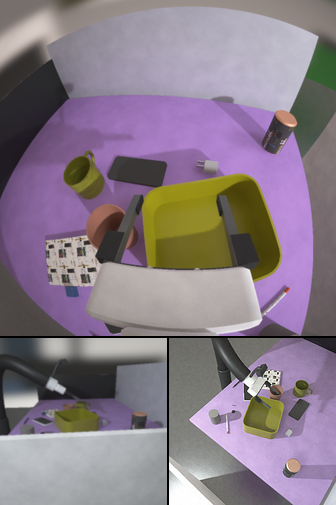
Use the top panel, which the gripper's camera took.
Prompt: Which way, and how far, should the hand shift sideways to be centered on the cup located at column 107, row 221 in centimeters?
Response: 15.3cm to the left

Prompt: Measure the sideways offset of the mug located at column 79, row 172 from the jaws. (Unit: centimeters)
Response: 28.5cm to the left

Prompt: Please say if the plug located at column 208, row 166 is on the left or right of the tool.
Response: right

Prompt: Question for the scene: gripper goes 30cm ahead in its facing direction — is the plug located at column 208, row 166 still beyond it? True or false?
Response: false

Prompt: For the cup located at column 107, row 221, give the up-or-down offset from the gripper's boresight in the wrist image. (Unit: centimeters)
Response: 10.4cm down

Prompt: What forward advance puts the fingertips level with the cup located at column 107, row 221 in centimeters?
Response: about 4.5cm

